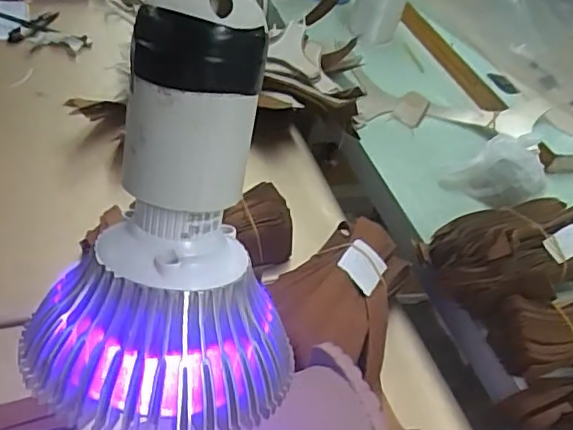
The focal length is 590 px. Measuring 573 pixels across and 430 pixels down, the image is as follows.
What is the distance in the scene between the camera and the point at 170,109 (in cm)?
15.7

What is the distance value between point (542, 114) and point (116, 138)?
1.582ft

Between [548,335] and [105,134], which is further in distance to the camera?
[105,134]

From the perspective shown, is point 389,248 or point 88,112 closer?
point 389,248

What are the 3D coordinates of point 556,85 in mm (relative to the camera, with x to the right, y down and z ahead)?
(338, -163, 771)

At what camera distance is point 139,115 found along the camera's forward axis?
6.30 inches

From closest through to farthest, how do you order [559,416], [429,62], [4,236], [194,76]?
[194,76], [559,416], [4,236], [429,62]

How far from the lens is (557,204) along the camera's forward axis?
0.60 m

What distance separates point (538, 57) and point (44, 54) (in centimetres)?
62.2

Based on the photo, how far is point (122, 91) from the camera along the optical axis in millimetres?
673

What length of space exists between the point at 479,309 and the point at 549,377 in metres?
0.07

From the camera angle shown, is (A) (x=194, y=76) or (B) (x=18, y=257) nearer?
(A) (x=194, y=76)

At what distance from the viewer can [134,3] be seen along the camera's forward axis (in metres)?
0.78

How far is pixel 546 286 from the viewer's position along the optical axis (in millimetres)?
484

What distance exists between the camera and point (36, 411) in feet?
1.35

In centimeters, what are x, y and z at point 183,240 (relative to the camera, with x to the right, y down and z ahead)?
(-3.1, 0.8, 17.6)

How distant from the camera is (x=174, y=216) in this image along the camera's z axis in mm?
169

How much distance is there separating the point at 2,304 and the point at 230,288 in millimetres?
385

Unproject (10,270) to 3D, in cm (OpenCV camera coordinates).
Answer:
(-24.9, 5.0, 51.7)

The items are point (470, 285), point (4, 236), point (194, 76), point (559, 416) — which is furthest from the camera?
point (4, 236)

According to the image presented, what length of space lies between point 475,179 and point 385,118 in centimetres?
12.9

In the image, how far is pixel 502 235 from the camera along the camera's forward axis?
0.53m

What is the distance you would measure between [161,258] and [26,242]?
43.0 centimetres
